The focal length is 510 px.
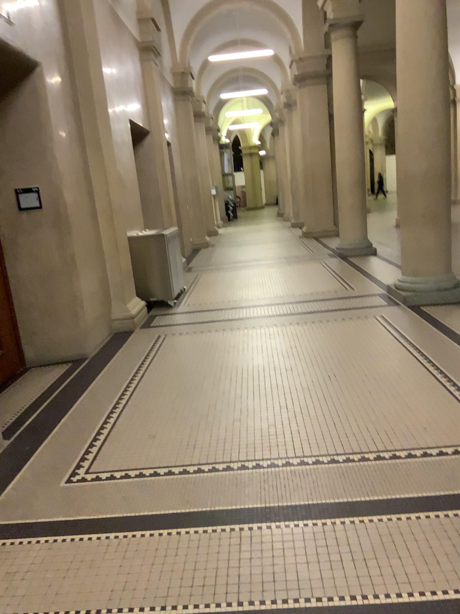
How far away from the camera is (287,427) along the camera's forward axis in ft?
9.87

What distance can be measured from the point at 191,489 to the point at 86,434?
101 centimetres

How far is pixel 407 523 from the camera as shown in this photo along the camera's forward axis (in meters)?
2.10

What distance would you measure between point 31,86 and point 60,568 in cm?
398

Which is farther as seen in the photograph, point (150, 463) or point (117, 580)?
point (150, 463)

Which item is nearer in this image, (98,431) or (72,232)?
(98,431)

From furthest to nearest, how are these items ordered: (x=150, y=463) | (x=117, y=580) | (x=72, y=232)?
(x=72, y=232) → (x=150, y=463) → (x=117, y=580)

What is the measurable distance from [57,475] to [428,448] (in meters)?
1.97

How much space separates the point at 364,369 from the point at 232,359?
1.09 m

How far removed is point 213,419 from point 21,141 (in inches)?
122

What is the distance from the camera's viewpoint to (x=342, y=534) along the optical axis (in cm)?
207

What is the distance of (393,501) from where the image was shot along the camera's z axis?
7.36 ft

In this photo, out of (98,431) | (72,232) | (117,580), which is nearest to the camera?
(117,580)

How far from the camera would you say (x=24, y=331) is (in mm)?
4863

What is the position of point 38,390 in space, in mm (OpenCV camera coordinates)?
(-1532, 728, 4082)

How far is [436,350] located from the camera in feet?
13.0

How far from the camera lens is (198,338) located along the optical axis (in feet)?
16.3

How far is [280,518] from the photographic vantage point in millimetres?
2219

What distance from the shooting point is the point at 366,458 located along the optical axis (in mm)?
2594

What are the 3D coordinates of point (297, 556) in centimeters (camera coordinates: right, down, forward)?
(27, 100, 199)

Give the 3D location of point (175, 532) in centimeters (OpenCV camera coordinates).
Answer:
(-23, 101, 220)

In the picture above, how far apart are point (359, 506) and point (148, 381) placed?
2149mm
